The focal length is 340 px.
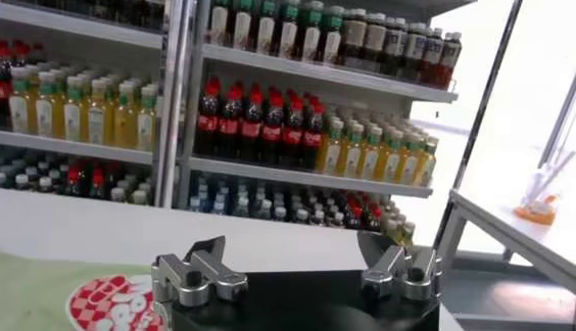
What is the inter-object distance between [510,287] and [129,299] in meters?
2.398

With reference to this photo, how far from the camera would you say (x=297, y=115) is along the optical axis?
1120 millimetres

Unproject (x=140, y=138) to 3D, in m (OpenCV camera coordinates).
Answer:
(-0.470, -0.086, 1.060)

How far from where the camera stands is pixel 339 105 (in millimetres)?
1473

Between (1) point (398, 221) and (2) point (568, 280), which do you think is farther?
(1) point (398, 221)

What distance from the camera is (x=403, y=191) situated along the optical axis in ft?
3.994

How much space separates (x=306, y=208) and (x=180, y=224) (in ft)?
2.552

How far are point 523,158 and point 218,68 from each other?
6.101 ft

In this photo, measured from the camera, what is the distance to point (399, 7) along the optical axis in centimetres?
136.0

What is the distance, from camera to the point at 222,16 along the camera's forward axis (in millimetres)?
1020

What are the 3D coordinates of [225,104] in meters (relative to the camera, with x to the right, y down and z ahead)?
(-0.206, -0.200, 1.100)

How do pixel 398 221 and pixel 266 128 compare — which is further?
pixel 398 221

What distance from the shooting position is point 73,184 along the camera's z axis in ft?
3.513

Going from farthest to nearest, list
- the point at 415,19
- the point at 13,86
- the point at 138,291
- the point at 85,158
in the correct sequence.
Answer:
the point at 415,19
the point at 85,158
the point at 13,86
the point at 138,291

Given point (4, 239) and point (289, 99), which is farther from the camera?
point (289, 99)

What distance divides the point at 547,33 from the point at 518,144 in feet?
2.011

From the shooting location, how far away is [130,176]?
1.223 m

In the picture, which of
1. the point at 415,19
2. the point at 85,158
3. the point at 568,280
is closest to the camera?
the point at 568,280

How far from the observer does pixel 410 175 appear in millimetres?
1225

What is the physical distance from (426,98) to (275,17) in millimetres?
584

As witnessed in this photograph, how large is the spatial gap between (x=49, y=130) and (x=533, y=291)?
2665 mm

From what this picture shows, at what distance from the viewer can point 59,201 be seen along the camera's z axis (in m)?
0.530

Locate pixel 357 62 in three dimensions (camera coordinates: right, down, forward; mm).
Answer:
(237, -347, 1133)
